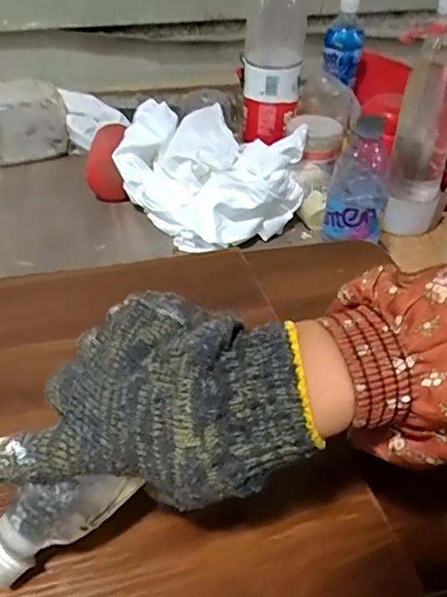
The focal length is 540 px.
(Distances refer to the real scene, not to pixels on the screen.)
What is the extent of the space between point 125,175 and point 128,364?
0.567 metres

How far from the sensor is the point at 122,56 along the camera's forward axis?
115.0cm

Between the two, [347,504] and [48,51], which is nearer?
[347,504]

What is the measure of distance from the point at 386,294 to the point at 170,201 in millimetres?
535

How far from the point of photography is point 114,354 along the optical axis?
23.8 centimetres

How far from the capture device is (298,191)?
732 mm

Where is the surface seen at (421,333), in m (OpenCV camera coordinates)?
(0.083, 0.015, 0.226)

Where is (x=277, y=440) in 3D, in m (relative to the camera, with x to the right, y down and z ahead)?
(0.022, 0.059, 0.221)

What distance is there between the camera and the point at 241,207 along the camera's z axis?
2.298ft

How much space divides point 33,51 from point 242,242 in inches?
26.26

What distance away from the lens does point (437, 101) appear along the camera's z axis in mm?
673

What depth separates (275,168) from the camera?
717 mm

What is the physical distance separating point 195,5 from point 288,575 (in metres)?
1.160

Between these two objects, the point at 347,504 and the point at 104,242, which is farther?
the point at 104,242

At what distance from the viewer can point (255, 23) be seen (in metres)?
0.770

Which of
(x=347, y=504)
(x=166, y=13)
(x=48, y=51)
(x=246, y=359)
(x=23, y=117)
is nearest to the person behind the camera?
(x=246, y=359)

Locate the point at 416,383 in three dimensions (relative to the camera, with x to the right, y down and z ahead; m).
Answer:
(0.082, 0.036, 0.229)

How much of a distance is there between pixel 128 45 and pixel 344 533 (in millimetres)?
1096

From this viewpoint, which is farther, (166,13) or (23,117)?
(166,13)

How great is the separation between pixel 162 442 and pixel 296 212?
0.588 metres

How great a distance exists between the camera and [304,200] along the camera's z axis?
2.506ft

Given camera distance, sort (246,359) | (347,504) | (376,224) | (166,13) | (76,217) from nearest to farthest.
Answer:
(246,359), (347,504), (376,224), (76,217), (166,13)

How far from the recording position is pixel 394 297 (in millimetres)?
235
